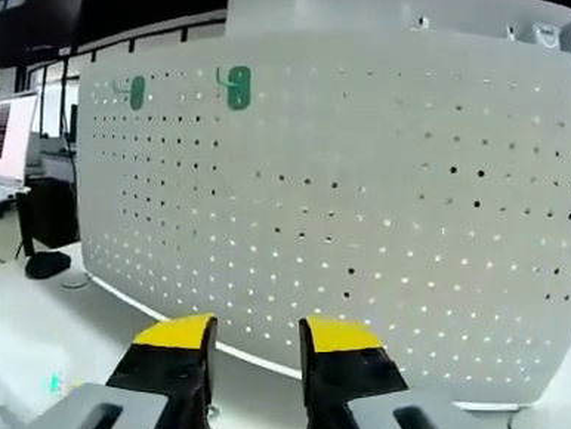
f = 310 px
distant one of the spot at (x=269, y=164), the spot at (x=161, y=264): The spot at (x=161, y=264).
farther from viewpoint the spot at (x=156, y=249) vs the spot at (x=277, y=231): The spot at (x=156, y=249).
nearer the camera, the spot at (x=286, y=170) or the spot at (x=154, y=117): The spot at (x=286, y=170).
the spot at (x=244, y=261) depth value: 0.329 meters.
